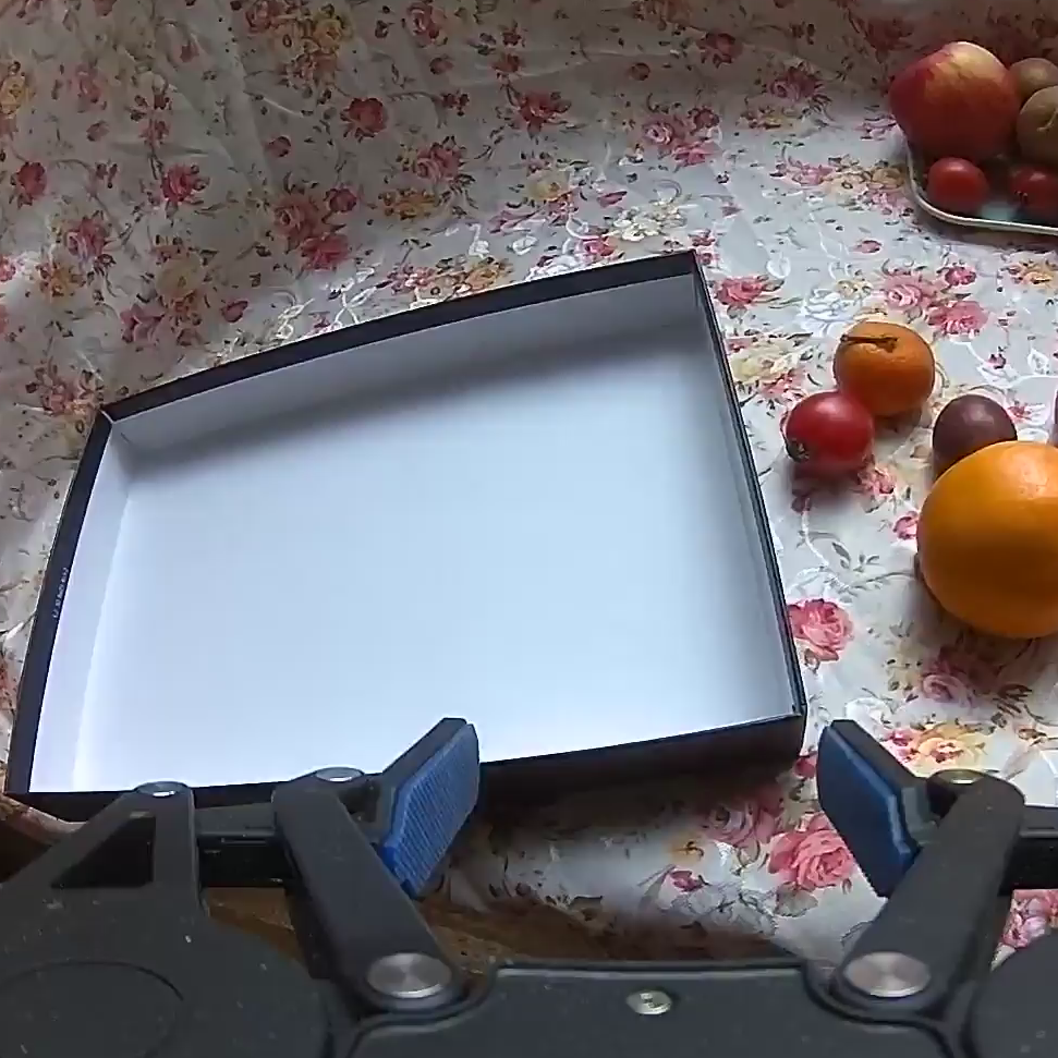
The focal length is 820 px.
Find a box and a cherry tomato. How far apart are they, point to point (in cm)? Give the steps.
Box: pixel (495, 511), depth ≈ 32.6 cm
Cherry tomato: pixel (828, 433), depth ≈ 29.9 cm
Offset in the image plane ≈ 13.3 cm
Depth offset = 32.6 − 29.9 = 2.7 cm
Distance = √(offset in the image plane² + depth offset²) = √(13.3² + 2.7²) = 13.6 cm
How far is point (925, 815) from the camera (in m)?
0.10
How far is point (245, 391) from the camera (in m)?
0.36
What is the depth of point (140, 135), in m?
0.36
